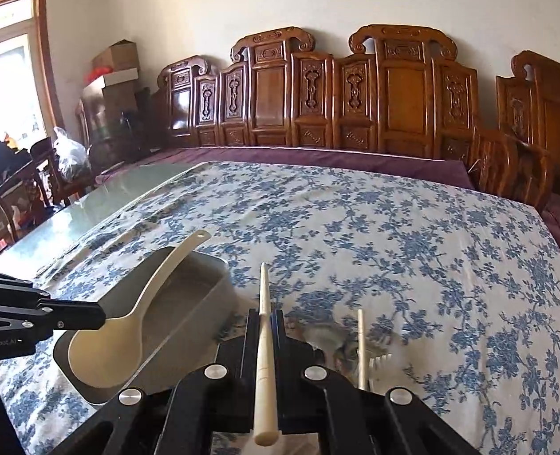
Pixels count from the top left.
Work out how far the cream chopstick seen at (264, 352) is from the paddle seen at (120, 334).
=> 144 mm
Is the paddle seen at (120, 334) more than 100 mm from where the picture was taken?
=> yes
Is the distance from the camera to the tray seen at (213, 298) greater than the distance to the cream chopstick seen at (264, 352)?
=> yes
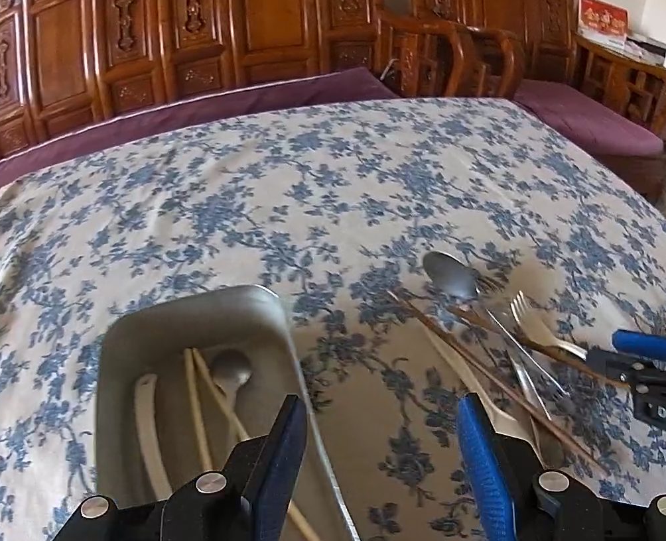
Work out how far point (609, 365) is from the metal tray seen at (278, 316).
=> 223 mm
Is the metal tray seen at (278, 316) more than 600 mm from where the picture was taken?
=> no
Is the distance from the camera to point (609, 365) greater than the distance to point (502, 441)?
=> yes
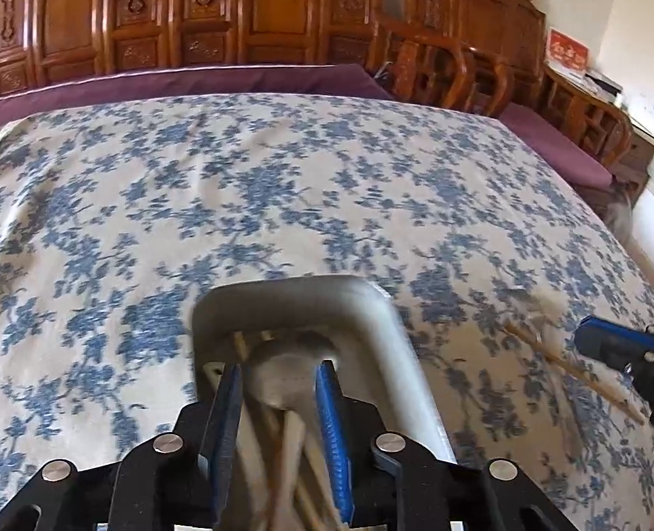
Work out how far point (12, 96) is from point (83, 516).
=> 1381 mm
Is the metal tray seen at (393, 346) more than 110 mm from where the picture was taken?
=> yes
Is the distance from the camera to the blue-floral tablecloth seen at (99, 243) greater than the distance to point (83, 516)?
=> yes
